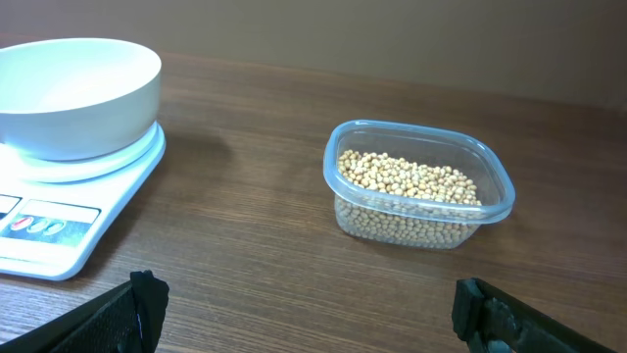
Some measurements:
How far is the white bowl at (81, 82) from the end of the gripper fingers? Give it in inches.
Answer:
15.8 inches.
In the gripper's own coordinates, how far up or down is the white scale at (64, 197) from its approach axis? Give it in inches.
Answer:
Down by 2.5 inches.
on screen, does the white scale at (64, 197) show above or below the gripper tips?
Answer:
Above.
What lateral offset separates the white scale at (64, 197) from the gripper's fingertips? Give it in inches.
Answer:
Left by 8.7 inches.
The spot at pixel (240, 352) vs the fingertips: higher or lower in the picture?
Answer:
Lower.
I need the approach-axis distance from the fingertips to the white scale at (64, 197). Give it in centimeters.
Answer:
17.5 centimeters.
